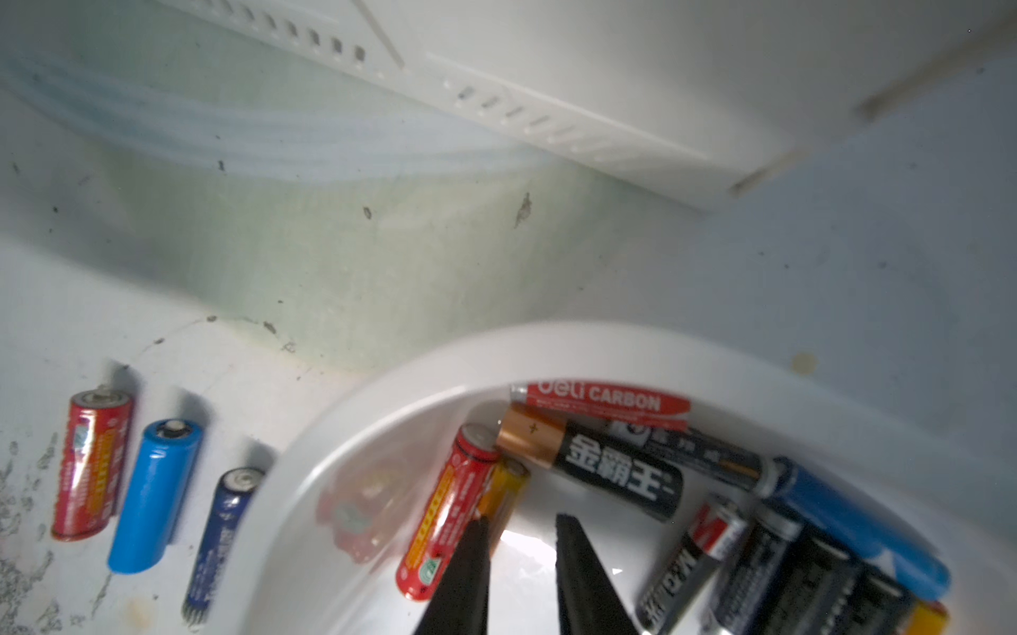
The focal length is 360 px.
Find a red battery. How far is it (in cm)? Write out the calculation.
Location: (448, 511)
Opposite edges: (412, 600), (488, 428)
Span in pixels = sqrt((488 - 412)**2 + (600 - 428)**2) = 188 px
Real span ~ 5.1 cm
Distance from the camera = focal length * real span / span in pixels = 360 * 5.1 / 188 = 9.8 cm
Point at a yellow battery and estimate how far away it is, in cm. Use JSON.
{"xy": [504, 496], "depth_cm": 9.9}
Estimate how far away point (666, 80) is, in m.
0.05
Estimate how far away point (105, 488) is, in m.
0.12
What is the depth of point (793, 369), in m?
0.10
